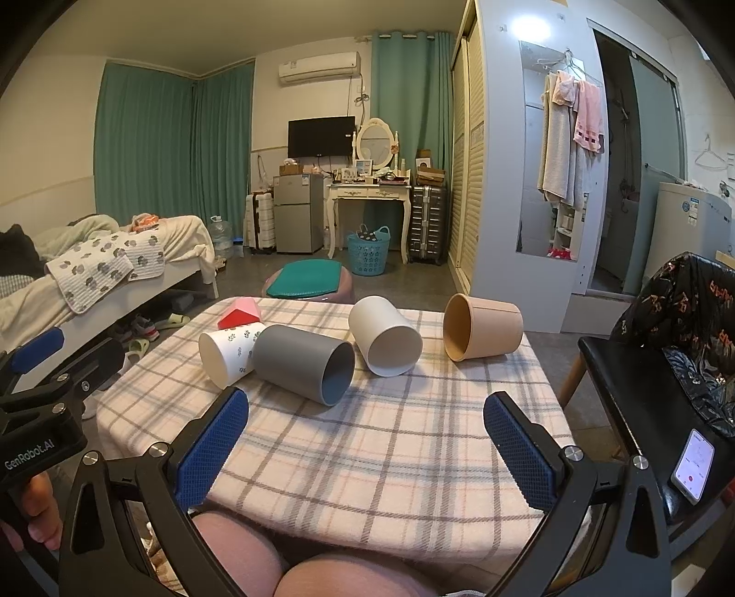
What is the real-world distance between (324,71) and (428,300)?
2.533 metres

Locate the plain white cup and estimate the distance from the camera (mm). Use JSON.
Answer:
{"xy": [383, 335], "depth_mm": 315}

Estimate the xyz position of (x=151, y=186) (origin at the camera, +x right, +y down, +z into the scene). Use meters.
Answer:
(-2.447, -1.388, 2.299)

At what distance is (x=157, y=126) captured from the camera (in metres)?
2.064

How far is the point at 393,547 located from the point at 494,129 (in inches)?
56.80

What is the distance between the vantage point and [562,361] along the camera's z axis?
117.2cm

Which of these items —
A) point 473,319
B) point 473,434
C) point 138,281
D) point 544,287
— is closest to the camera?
point 473,434

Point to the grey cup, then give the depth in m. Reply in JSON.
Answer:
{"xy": [305, 362], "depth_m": 0.267}

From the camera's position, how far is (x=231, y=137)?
106.84 inches

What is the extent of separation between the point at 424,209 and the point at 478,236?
1130mm

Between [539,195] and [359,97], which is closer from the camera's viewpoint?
[539,195]

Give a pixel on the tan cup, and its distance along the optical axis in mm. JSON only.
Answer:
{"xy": [483, 326], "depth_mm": 318}

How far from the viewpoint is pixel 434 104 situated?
218.1 centimetres

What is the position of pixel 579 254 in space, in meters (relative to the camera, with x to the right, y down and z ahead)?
(1.148, -0.295, 1.194)

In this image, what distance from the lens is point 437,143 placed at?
2.361 metres

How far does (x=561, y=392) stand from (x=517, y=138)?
1.120m

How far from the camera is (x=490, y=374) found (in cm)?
33.1

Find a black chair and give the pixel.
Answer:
(643, 394)

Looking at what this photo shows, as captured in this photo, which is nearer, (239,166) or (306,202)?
(306,202)

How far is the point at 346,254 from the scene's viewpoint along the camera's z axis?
2710mm

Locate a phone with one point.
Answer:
(693, 464)

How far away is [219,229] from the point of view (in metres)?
2.572
